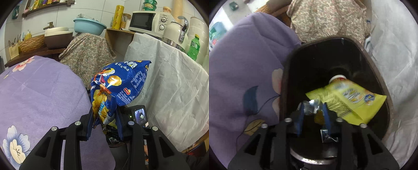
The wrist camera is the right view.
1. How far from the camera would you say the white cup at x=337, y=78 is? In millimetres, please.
321 millimetres.
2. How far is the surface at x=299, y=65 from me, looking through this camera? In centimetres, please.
25.0 centimetres.
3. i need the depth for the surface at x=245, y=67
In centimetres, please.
8.5 centimetres.
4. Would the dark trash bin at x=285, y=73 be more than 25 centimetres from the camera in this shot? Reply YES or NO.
NO.
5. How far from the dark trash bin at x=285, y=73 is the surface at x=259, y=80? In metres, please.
0.083 metres.
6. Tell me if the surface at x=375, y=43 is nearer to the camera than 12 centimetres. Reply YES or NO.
NO.
